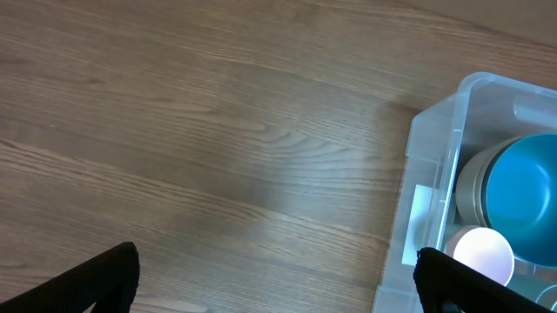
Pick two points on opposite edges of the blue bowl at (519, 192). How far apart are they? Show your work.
Real size ≈ 15.9 cm
Opposite edges: (519, 140), (519, 256)
Size in the image = 256 - 140 = 116 px
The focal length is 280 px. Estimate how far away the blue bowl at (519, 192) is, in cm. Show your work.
Distance from the camera = focal length * real size / size in the image = 280 * 15.9 / 116 = 38.4 cm
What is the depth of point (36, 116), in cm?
41.4
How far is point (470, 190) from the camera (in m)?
0.384
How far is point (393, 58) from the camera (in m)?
0.454
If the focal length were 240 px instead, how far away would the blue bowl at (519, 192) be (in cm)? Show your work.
Distance from the camera = focal length * real size / size in the image = 240 * 15.9 / 116 = 32.9 cm
